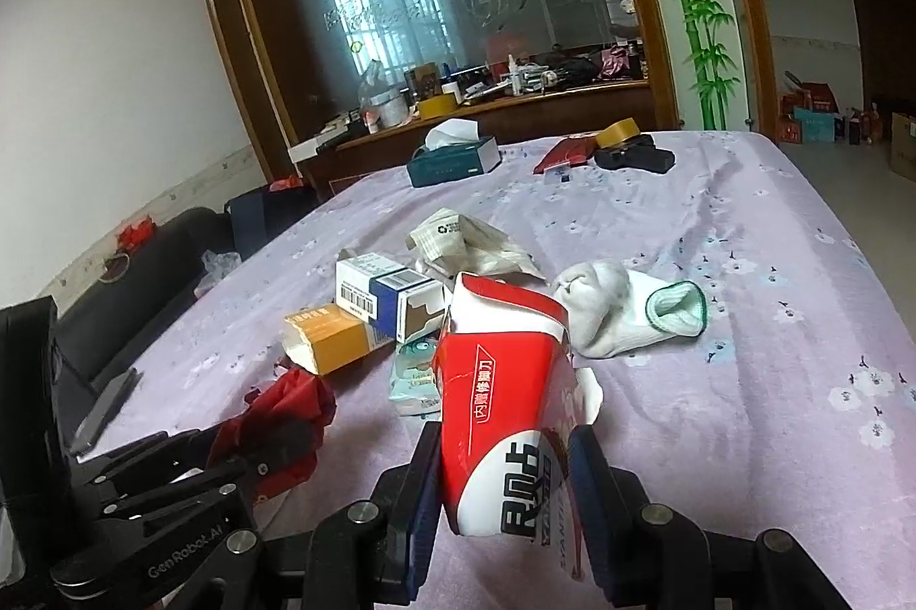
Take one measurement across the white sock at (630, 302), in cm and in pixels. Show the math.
True span ≈ 4.8 cm
Edges: (622, 267), (641, 347)
Span in the image = √((641 − 622)² + (347 − 267)²) = 82 px
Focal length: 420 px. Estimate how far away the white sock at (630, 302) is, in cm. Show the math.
Distance = focal length × true span / span in the image = 420 × 4.8 / 82 = 24.6 cm
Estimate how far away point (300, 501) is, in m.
0.207
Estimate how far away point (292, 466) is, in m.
0.165
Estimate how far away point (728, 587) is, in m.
0.061
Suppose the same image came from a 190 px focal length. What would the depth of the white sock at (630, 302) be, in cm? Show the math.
Distance = focal length × true span / span in the image = 190 × 4.8 / 82 = 11.1 cm
